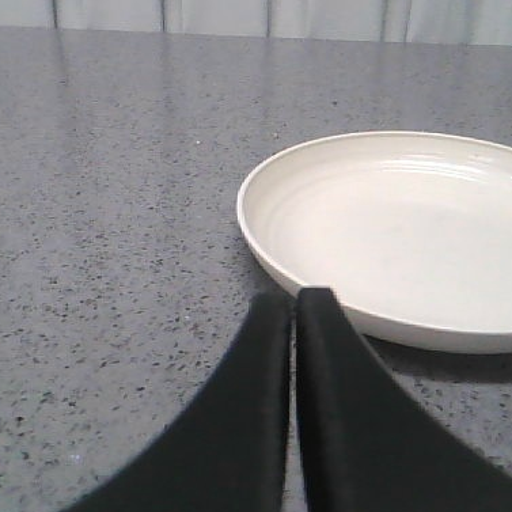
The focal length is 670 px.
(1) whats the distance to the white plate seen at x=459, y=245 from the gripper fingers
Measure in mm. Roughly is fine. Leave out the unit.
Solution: 240
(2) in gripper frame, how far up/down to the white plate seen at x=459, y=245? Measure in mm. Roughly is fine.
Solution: 93 down
